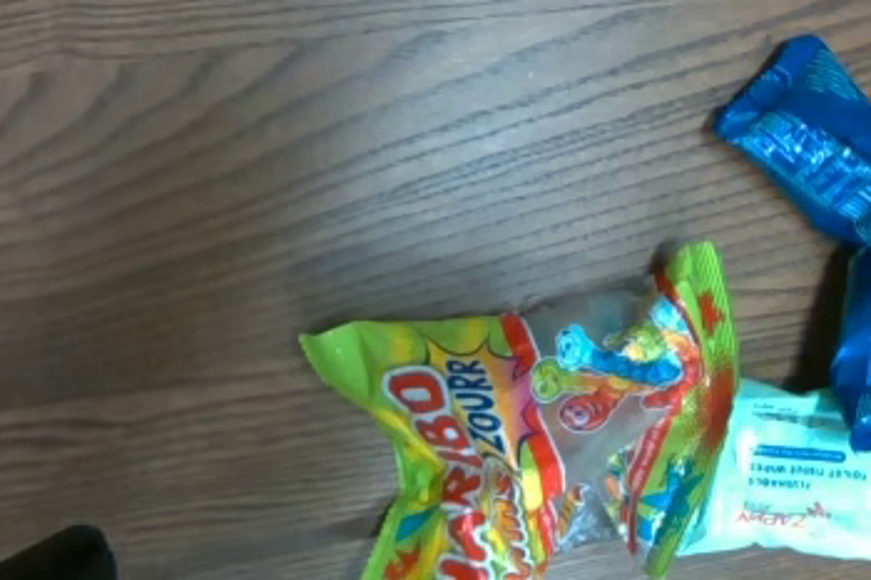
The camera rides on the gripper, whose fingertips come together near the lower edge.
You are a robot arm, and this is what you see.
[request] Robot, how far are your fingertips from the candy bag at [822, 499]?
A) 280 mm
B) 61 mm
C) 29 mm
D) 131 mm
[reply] A)
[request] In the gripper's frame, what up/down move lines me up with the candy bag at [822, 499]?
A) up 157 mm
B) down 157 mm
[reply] B)
